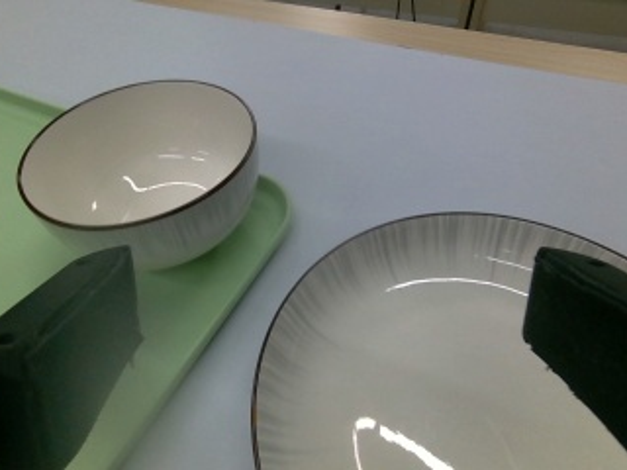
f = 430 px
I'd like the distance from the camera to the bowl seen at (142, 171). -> 253 mm.
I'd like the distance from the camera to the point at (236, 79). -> 366 mm.
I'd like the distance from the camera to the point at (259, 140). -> 308 mm.
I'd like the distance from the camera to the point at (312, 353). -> 186 mm.
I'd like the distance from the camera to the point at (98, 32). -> 444 mm.
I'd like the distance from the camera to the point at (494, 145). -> 295 mm.
